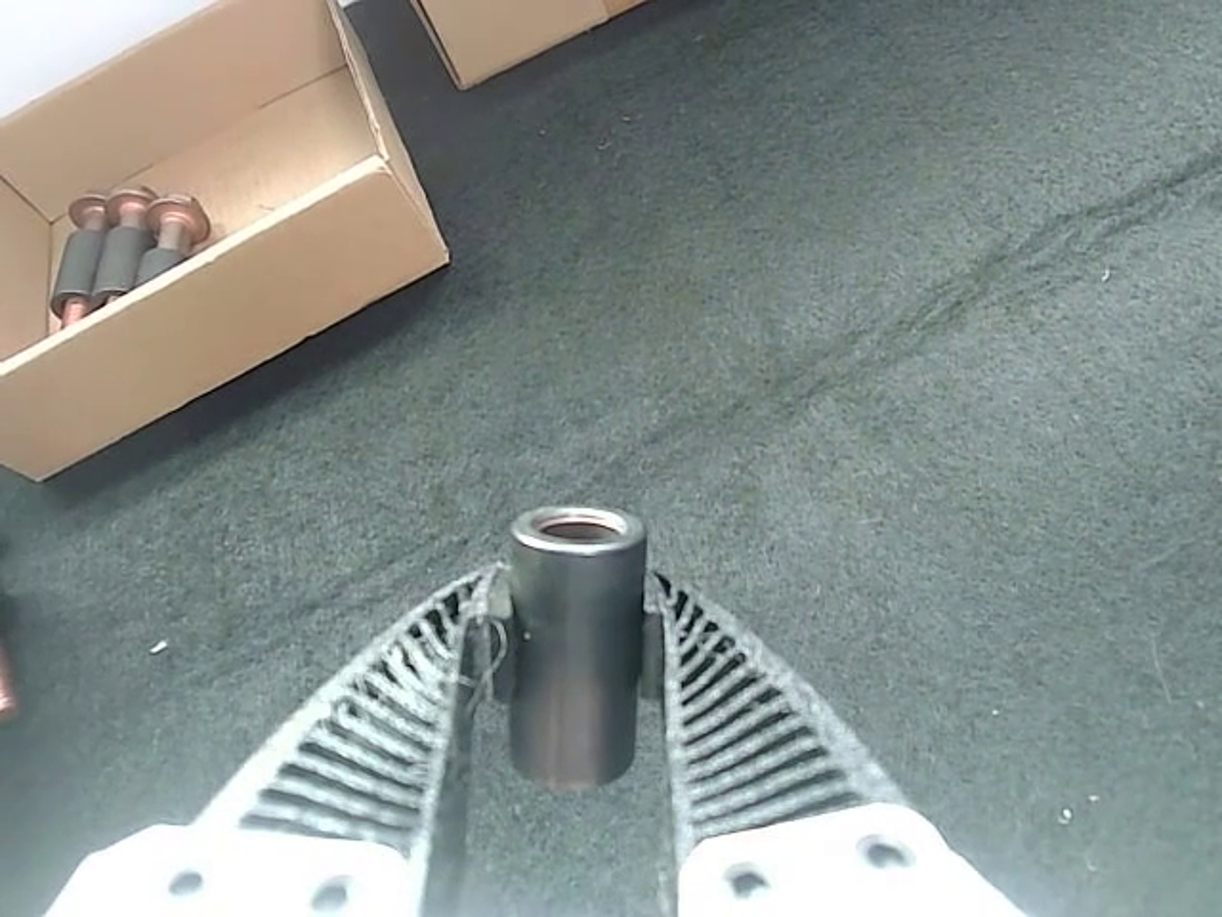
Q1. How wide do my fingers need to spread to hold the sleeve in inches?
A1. 0.7 inches

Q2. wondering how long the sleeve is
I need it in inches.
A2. 1.6 inches

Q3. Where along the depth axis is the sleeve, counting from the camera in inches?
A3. 4.7 inches

